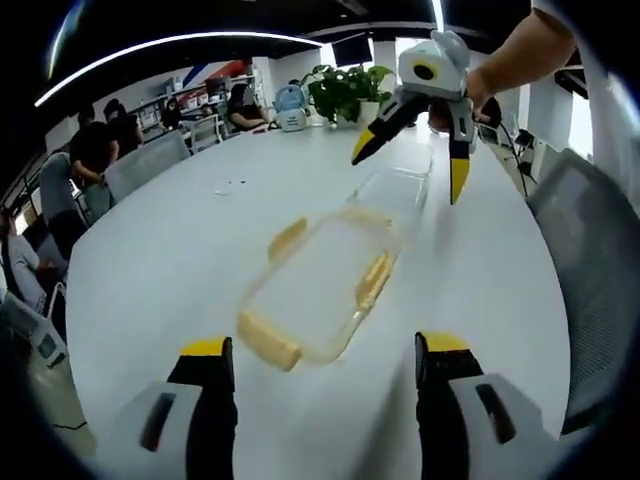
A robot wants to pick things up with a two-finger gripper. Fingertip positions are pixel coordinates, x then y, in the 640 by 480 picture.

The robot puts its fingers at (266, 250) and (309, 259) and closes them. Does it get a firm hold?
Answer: Yes

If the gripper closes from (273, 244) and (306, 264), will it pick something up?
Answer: Yes

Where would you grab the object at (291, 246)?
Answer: [[265, 271], [313, 233]]

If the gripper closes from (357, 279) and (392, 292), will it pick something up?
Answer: Yes

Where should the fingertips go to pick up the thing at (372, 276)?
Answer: [[351, 278], [396, 298]]

